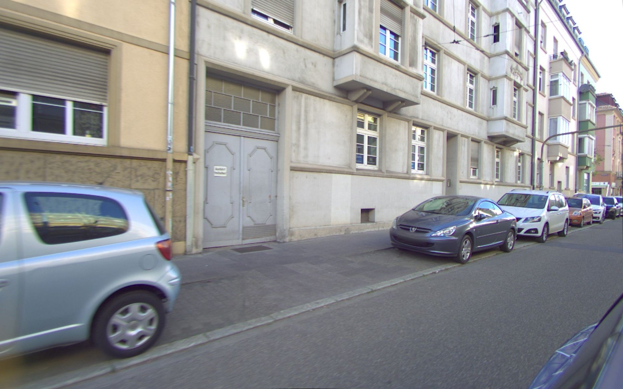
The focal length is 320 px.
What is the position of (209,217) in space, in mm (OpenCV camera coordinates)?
(-2254, 601, 7448)

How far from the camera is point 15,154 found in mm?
5024

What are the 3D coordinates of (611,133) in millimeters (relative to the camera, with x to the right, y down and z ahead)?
(45409, -8235, 48126)

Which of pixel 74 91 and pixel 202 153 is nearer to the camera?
pixel 74 91

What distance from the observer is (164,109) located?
6507mm

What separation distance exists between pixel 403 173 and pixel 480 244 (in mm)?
4825

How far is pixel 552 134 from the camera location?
2210cm

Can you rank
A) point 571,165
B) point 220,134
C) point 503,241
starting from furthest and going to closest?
point 571,165
point 503,241
point 220,134

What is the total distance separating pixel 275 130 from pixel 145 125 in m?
3.32

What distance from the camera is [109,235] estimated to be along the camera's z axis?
281 cm

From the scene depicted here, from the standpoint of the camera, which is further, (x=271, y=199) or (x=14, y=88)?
(x=271, y=199)

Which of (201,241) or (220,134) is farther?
(220,134)

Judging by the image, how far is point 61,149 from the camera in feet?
17.6

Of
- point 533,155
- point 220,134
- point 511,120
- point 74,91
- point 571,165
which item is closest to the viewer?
point 74,91

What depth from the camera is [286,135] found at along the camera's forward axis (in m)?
8.47

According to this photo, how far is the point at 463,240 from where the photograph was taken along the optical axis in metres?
6.92

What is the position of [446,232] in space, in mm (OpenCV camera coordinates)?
(3002, 872, 6939)

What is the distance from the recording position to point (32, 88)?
531cm

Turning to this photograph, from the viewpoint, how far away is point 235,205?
788 cm

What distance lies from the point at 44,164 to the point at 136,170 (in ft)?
4.45

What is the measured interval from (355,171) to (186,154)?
533 centimetres

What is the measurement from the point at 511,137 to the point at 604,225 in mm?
6228

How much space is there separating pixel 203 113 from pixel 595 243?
12.0 m
